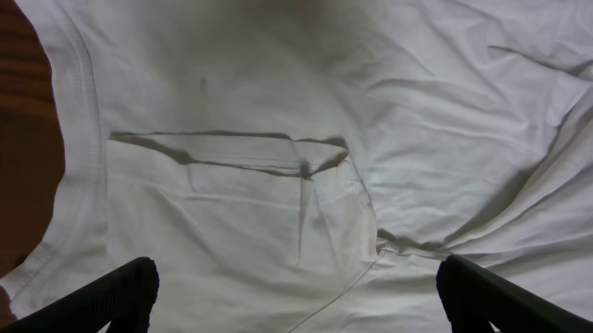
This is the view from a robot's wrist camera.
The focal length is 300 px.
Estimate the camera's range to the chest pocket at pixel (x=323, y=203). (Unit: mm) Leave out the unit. 221
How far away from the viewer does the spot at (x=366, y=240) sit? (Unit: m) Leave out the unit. 0.232
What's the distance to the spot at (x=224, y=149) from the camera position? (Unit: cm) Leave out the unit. 20.1
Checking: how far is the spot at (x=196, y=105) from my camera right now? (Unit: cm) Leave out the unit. 19.4
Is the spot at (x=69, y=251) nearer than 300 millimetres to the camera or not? Yes.
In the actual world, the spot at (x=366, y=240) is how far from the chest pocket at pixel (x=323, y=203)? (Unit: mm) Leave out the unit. 46
